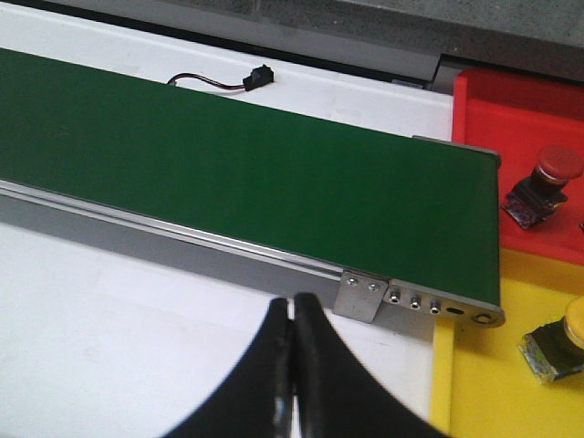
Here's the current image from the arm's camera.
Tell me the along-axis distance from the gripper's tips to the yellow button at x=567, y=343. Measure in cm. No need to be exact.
Something like 15 cm.
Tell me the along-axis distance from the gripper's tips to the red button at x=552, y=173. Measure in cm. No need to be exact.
Something like 26 cm.
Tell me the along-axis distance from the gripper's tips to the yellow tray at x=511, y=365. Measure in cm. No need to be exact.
Something like 18 cm.
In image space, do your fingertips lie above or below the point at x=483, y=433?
In the shot, the fingertips are above the point at x=483, y=433.
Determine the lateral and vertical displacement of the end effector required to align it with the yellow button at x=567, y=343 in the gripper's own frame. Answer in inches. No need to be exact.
The gripper should go 7 in to the right and 5 in down.
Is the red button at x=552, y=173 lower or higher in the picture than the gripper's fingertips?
The red button at x=552, y=173 is higher in the picture.
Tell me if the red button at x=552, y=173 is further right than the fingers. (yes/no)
yes
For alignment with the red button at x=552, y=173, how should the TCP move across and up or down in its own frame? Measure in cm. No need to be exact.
In the tool frame, pointing the fingers straight at the red button at x=552, y=173 calls for a shift of 22 cm to the right and 3 cm down.
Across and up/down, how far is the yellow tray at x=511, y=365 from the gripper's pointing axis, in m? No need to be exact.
Aligning the claw with the yellow tray at x=511, y=365 in gripper coordinates takes 0.17 m to the right and 0.17 m down.
